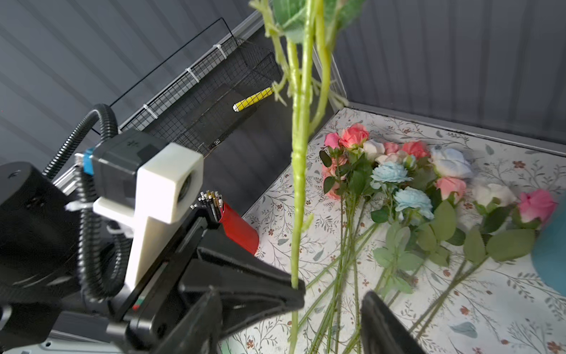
[request] Estimate the camera's range to the spot at <141, 215>.
1: 6.7 cm
2: 12.8 cm
[reply] 2: 12.8 cm
[request] Is the camera closer to the spot at <312, 181> than to the spot at <353, 298>?
1: Yes
2: No
[reply] 2: No
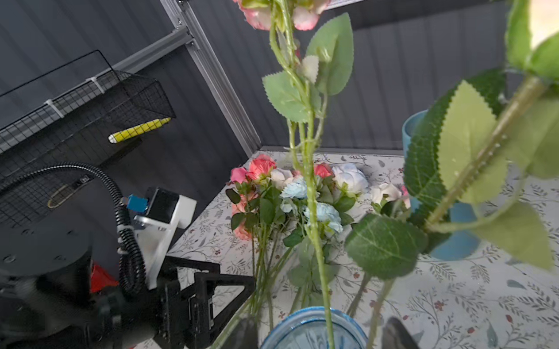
[request] Estimate the camera's range to the spot at <459, 101>.
1: 11.9 cm
2: 21.7 cm
[reply] 1: 11.9 cm
[request] Is the camera closer to the spot at <246, 158> than to the spot at <544, 273>?
1: Yes
2: No
[reply] 2: No
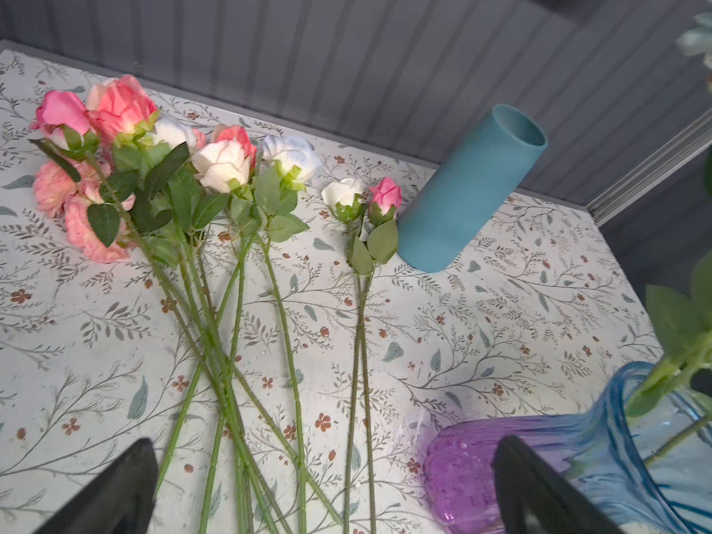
[request] Estimate the camera's range to the spot at <673, 245>.
1: 75.7 cm
2: 44.5 cm
[reply] 1: 75.7 cm
[request] Is the camera closer to the spot at <512, 282> than to the spot at <204, 531>?
1: No
2: Yes
[reply] 1: No
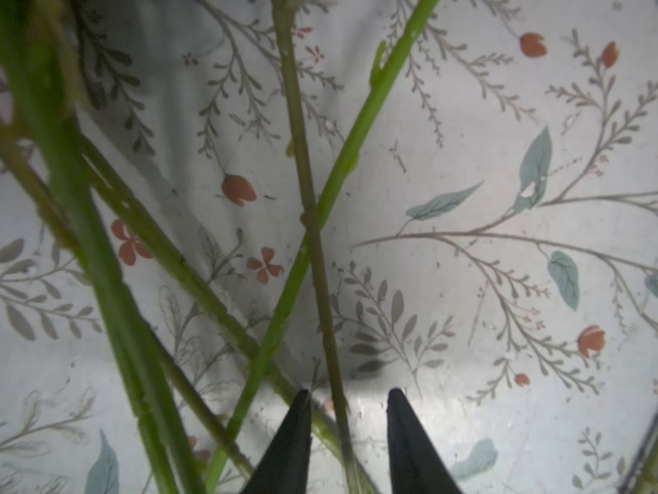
[request] Estimate the camera's range to the spot at <425, 191>.
1: 9.6 cm
2: 32.5 cm
3: 17.7 cm
4: 5.3 cm
[reply] 1: 9.6 cm
